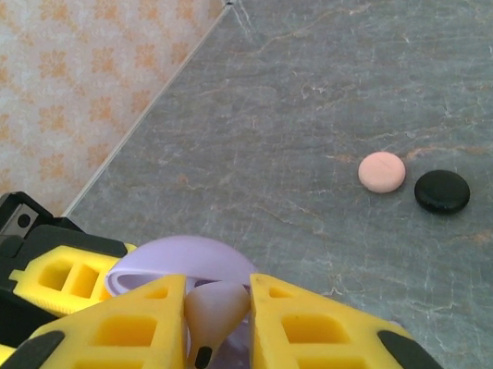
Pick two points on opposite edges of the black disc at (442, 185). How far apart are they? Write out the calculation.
True size ≈ 4.7 cm
Opposite edges: (442, 169), (442, 213)
Apparent size = 213 - 169 = 44 px
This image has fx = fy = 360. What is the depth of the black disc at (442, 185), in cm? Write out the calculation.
Depth = focal length * true size / apparent size = 360 * 4.7 / 44 = 38.5 cm
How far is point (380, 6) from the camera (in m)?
0.571
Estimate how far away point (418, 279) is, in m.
0.351
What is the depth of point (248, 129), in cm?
55.5
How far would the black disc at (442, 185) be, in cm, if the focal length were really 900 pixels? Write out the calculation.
Depth = focal length * true size / apparent size = 900 * 4.7 / 44 = 96.1 cm
